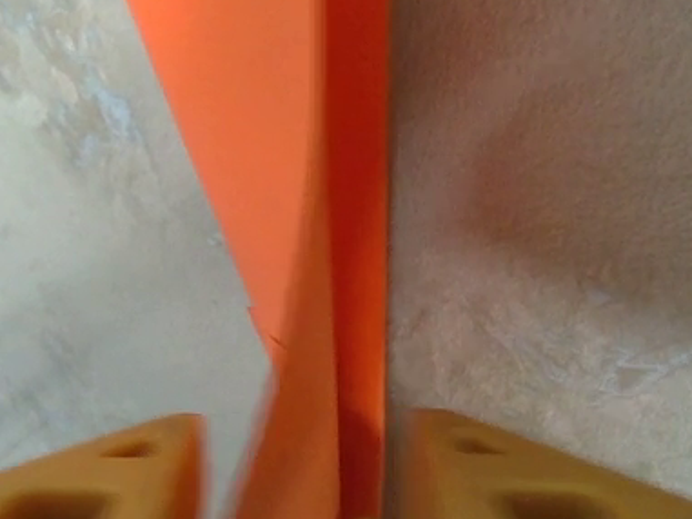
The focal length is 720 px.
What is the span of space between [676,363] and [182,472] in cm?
6.9

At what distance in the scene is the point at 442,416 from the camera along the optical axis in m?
0.092

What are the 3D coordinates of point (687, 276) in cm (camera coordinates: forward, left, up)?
(9.6, -4.4, -0.2)

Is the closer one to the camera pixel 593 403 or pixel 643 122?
pixel 643 122

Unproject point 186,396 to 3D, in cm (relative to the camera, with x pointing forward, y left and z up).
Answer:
(22.2, 4.9, -4.2)

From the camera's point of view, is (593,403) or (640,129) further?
(593,403)

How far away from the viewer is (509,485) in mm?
75

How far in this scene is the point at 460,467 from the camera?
7.8cm

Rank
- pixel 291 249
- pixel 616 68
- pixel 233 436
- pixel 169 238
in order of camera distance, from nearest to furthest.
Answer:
pixel 616 68
pixel 291 249
pixel 169 238
pixel 233 436

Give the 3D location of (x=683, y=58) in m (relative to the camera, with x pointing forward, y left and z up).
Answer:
(0.081, -0.038, 0.023)

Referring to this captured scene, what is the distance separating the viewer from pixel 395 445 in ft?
0.525

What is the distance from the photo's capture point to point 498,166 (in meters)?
0.104

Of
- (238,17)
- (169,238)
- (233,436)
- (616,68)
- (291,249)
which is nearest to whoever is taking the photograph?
(616,68)

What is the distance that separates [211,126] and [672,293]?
0.280ft

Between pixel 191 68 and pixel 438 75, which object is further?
pixel 191 68

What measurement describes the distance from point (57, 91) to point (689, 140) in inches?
5.83

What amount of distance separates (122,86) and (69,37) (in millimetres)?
19

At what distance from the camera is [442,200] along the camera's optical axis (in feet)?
0.376

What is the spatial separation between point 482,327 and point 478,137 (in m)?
0.036

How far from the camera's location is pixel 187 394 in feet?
0.722

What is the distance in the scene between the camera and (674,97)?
84 mm

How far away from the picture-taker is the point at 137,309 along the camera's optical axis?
0.212m

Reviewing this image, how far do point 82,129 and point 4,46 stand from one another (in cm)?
3.3
